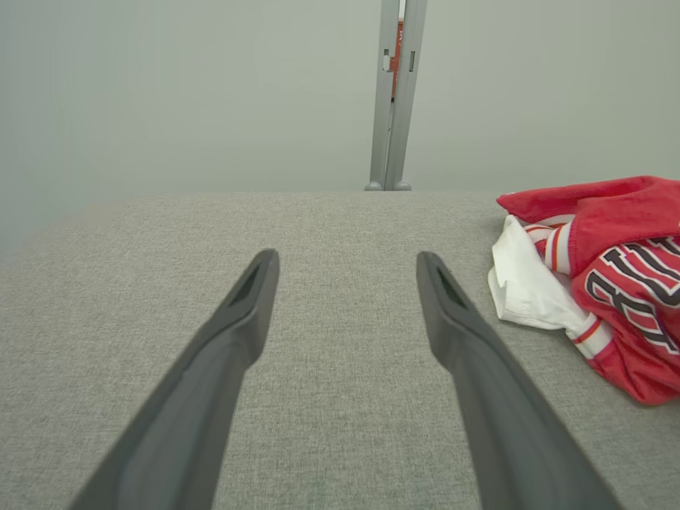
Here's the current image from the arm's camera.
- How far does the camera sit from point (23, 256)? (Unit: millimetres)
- Estimated at 322 millimetres.
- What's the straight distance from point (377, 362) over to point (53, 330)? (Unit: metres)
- Just about 0.226 metres.
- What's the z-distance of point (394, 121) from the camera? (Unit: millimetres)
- It's roughly 700 millimetres from the lens.
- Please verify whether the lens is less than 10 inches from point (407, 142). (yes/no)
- No
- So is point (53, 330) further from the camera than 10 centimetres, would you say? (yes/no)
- Yes
